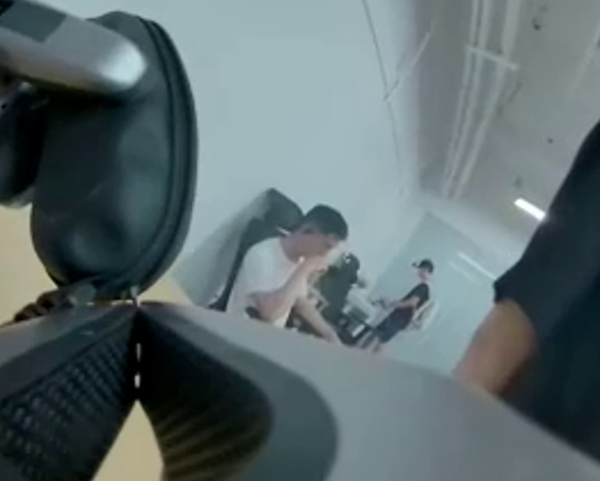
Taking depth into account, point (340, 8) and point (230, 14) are 0.66 m apart.
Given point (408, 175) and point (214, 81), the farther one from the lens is point (408, 175).
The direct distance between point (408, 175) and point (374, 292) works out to 1.87 m.
